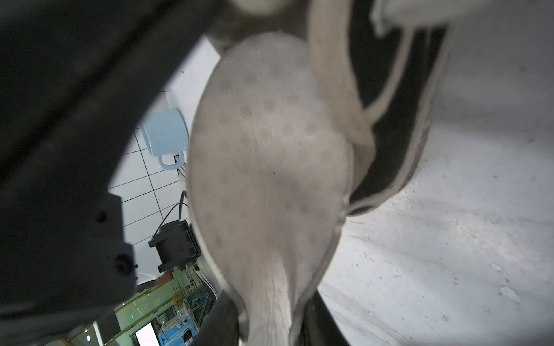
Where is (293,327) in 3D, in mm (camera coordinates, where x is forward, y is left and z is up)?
(65, -8, -49)

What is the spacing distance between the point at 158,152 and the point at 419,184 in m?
0.491

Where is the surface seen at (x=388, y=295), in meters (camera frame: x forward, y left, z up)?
(0.171, -0.106, -0.102)

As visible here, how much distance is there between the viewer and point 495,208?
0.104 meters

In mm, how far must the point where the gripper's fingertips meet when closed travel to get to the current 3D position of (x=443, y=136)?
123

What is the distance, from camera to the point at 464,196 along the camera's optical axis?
113mm

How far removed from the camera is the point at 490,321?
0.120m

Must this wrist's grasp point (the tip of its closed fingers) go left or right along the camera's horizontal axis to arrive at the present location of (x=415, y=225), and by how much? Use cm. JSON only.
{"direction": "right", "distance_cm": 10.4}

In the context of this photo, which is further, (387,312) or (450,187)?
(387,312)

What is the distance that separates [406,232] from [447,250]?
0.075 feet

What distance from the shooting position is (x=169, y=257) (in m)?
0.374

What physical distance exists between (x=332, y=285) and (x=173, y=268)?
0.981 ft

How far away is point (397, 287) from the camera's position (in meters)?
0.163

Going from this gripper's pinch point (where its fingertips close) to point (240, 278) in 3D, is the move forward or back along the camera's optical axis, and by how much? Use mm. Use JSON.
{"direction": "back", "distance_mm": 29}

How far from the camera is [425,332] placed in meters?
0.155

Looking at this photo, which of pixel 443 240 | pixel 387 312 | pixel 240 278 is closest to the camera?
pixel 240 278

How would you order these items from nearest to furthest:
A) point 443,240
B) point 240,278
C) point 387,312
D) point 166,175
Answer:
point 240,278 → point 443,240 → point 387,312 → point 166,175

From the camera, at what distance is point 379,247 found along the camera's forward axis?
0.165 meters

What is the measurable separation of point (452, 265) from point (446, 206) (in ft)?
0.131

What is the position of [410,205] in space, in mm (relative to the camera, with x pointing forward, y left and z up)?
(136, -100, -21)

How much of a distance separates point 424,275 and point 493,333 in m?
0.040

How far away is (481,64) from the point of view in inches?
3.65

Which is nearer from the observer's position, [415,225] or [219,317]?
[219,317]

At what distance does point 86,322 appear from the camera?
0.061 m

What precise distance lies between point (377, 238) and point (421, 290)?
0.145 feet

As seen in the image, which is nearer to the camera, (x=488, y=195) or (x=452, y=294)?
(x=488, y=195)

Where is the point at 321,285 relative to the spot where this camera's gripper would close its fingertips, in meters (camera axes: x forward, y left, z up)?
(0.147, -0.064, -0.081)
